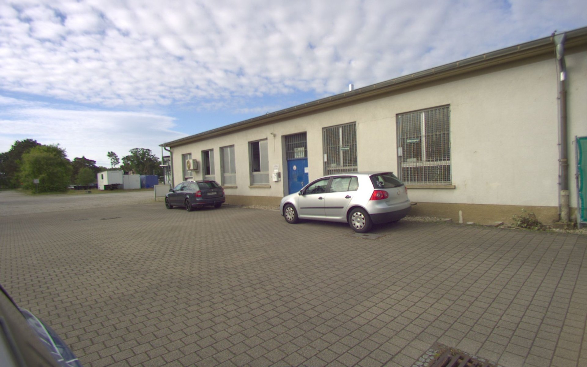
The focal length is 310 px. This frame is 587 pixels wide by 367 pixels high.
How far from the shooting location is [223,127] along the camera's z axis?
16250mm

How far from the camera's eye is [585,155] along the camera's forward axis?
6.47 metres

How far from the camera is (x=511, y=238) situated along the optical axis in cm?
601

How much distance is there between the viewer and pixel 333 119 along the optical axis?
11.6 meters

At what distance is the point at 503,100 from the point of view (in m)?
7.59

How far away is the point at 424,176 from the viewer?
9.10m

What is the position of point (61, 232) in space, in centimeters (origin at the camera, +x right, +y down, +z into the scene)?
(-737, 160, 990)

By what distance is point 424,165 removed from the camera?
9249mm

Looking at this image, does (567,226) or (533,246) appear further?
(567,226)

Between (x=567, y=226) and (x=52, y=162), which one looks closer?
(x=567, y=226)

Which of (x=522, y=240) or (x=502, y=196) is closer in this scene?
(x=522, y=240)

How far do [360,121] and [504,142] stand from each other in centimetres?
434

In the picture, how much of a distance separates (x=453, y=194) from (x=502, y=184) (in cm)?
119

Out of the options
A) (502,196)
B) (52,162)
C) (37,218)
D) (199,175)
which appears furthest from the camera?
(52,162)

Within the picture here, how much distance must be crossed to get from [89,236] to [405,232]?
28.1 ft

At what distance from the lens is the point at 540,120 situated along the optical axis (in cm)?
711

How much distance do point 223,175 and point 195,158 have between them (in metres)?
3.29

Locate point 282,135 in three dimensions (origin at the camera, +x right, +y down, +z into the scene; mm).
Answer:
(-294, -2073, 13714)

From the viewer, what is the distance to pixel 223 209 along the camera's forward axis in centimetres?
1464

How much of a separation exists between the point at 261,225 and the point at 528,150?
23.5 ft

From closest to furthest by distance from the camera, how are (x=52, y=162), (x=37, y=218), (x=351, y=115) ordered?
(x=351, y=115)
(x=37, y=218)
(x=52, y=162)

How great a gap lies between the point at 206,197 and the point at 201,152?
596cm

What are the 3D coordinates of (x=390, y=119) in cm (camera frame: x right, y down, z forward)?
(328, -196, 984)
